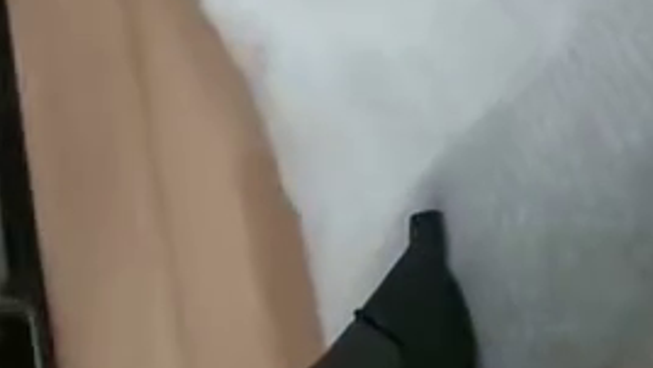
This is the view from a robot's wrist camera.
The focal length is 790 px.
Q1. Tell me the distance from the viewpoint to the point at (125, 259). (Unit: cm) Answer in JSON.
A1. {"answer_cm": 34.7}

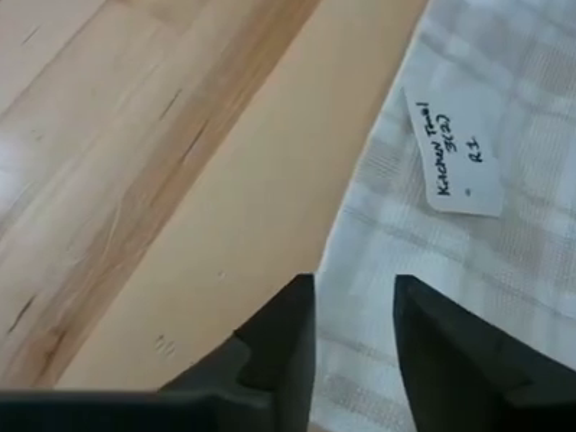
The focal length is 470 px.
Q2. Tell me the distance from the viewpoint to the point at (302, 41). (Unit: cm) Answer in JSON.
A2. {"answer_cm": 20.8}

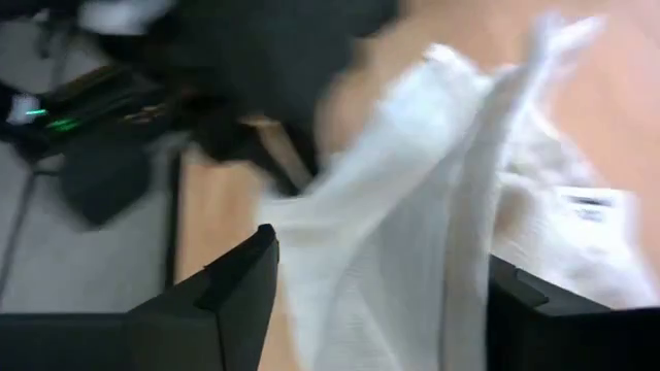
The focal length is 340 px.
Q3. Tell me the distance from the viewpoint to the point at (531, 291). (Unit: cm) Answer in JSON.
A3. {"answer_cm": 6.5}

